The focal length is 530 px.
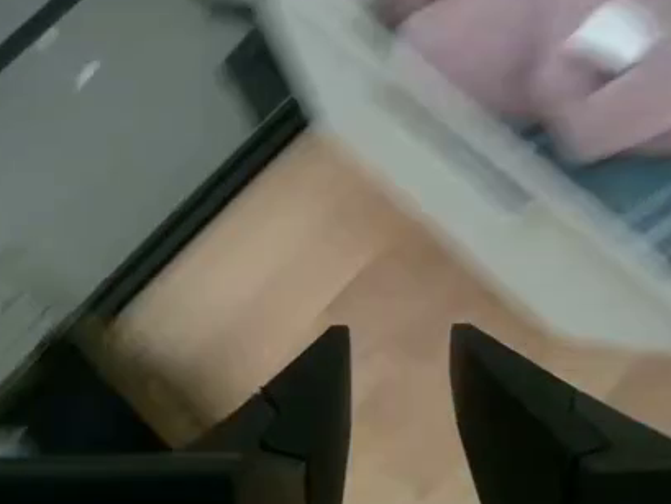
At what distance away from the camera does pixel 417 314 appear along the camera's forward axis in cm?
38.6

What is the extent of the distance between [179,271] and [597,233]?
0.316 metres

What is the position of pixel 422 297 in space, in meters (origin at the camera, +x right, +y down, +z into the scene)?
(0.064, 0.034, 0.388)

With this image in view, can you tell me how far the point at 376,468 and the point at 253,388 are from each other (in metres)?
0.103

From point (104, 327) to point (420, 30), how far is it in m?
0.310

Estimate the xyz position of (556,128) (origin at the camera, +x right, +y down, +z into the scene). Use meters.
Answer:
(0.123, -0.068, 0.290)

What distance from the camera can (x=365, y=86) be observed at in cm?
22.0

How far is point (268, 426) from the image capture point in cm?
6.5

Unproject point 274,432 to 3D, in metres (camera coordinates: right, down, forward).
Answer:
(-0.007, 0.022, 0.064)

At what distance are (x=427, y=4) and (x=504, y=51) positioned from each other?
0.062 meters

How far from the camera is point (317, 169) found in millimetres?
417

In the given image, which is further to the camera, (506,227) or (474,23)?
(474,23)

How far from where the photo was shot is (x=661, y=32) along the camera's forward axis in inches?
10.93

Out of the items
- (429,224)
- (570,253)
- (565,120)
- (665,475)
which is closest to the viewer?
(665,475)

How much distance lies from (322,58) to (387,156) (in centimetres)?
7.6

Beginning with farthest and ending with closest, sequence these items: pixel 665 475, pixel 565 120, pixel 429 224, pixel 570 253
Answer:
pixel 429 224 > pixel 565 120 > pixel 570 253 > pixel 665 475

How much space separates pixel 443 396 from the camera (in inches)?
14.62

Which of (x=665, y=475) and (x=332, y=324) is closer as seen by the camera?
(x=665, y=475)

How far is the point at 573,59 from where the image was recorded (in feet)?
0.915

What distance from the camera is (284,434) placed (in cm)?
6.3

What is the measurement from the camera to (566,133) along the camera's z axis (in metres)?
0.287

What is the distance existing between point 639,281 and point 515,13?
18.6 cm

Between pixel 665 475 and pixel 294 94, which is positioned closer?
pixel 665 475
